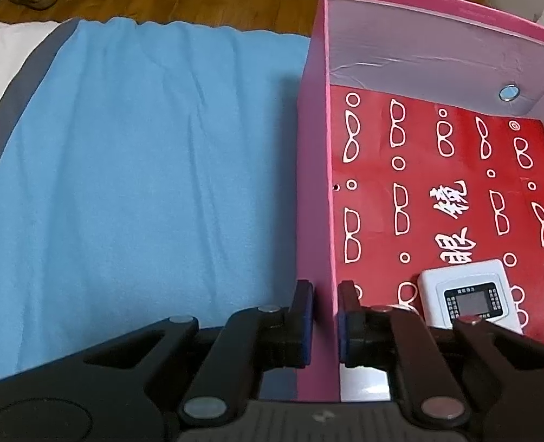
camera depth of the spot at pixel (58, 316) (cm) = 21
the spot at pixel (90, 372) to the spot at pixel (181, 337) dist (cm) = 2
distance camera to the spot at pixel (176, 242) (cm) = 24
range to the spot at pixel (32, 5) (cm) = 87
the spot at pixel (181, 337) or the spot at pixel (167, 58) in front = spot at pixel (181, 337)
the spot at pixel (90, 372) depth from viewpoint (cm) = 7
